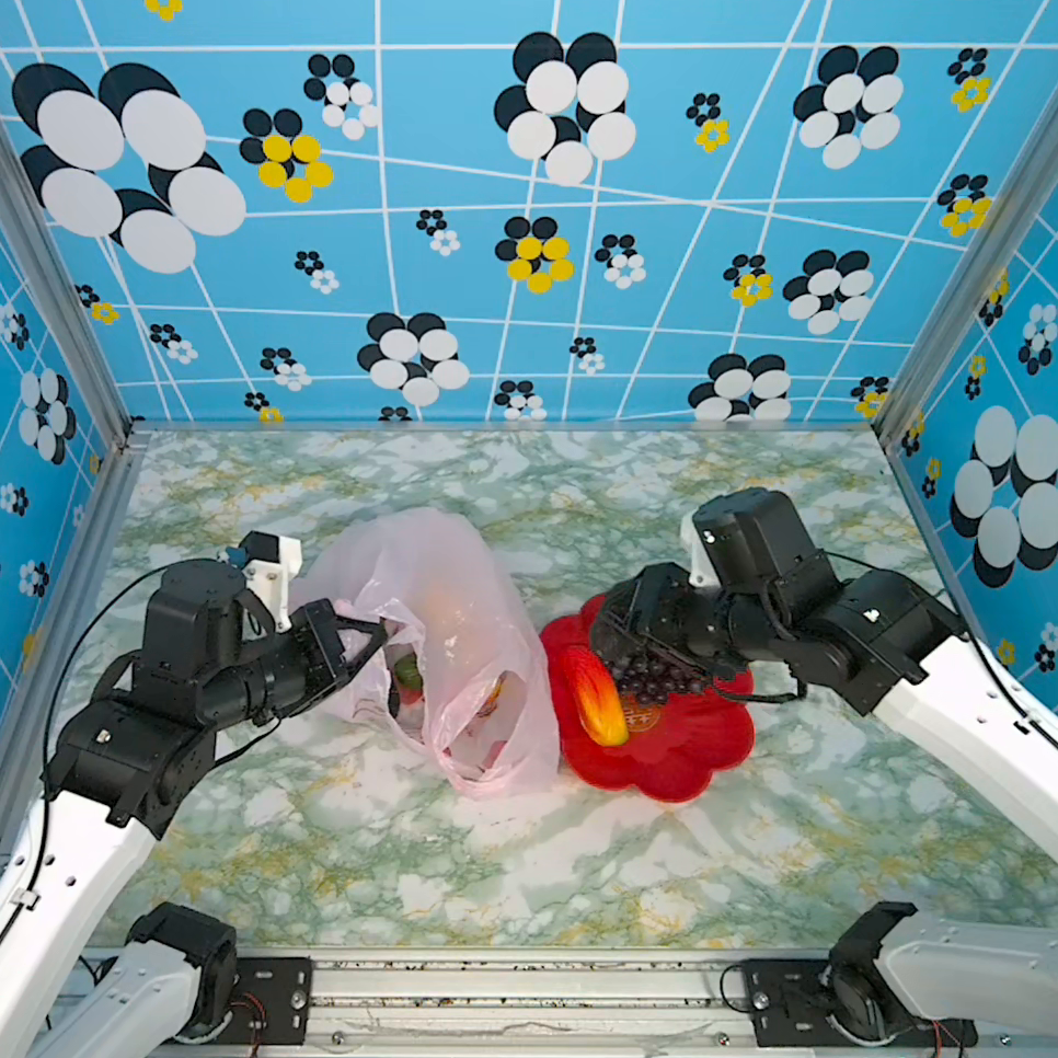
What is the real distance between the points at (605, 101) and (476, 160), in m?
0.158
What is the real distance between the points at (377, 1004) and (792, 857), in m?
0.444
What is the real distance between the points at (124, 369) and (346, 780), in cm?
69.2
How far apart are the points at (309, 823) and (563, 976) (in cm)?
29.7
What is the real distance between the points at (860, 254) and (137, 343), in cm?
99.3
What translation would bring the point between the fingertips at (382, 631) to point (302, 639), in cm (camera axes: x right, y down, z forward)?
-5.5, -0.8, -8.7
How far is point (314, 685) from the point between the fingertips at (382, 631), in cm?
10.4
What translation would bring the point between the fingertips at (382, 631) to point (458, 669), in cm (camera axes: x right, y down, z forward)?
6.8, 5.6, 10.5
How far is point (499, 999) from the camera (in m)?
0.767
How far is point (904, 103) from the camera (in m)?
0.905
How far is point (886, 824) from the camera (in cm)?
86.0
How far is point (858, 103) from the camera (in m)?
0.900
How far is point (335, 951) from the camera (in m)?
0.793
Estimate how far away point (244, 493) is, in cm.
114.7
